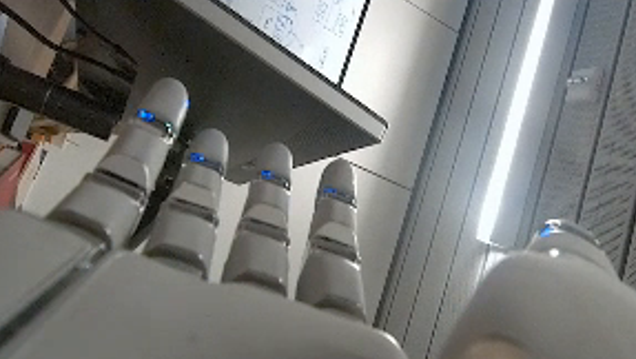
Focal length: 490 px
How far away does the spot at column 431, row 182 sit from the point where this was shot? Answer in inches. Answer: 95.9 inches or so.
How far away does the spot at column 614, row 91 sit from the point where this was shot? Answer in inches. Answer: 63.6 inches or so.
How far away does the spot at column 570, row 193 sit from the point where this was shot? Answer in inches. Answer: 65.2 inches or so.
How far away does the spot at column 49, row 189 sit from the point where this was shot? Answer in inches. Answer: 76.8 inches or so.
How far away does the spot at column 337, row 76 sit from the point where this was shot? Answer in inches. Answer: 84.1 inches or so.
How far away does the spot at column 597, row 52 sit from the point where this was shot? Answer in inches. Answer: 68.1 inches or so.
